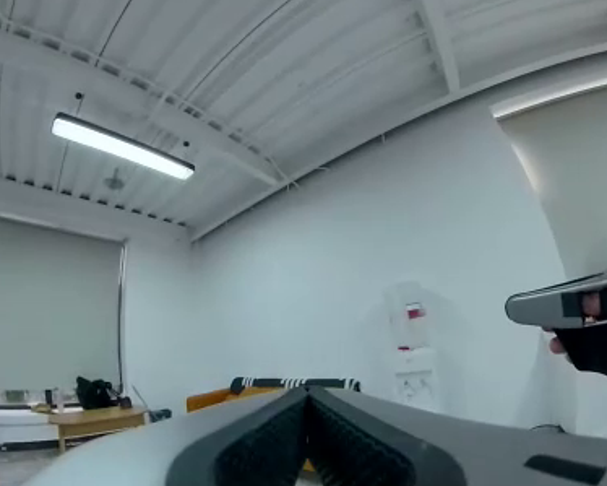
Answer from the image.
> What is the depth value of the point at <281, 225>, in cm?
277.4 cm from the camera.
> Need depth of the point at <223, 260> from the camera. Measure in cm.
The camera is 325.9 cm from the point at <223, 260>.
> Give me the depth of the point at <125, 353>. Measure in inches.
The camera is 94.8 in from the point at <125, 353>.
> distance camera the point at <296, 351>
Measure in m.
Maybe 2.280 m.
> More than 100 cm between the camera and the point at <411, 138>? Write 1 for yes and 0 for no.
1
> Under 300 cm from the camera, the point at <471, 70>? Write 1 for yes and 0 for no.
1
